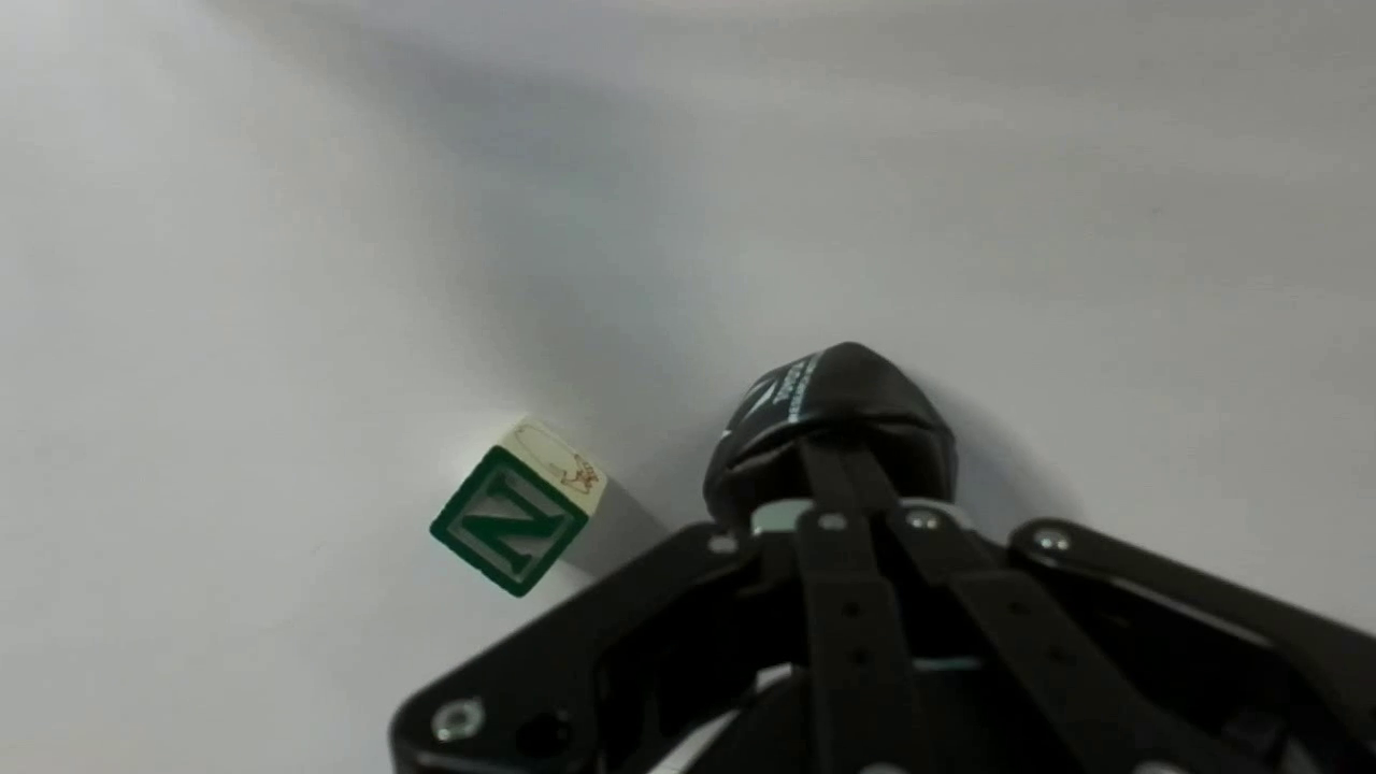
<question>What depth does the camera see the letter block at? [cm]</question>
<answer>18.9</answer>
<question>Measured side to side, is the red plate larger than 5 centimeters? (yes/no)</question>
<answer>not in frame</answer>
